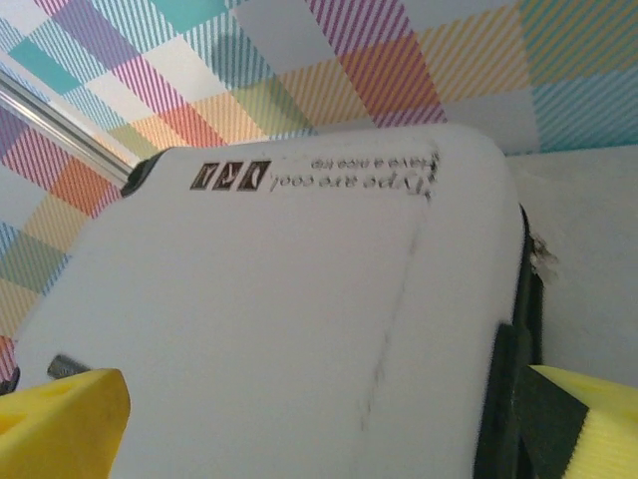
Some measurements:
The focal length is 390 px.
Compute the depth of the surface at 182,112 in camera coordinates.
603 millimeters.
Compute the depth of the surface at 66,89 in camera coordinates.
658 millimeters.
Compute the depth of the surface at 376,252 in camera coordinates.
197 millimeters.
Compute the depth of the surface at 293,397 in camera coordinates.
177 millimeters.
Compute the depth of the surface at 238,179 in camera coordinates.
288 millimeters.
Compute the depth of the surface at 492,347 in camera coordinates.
190 millimeters.
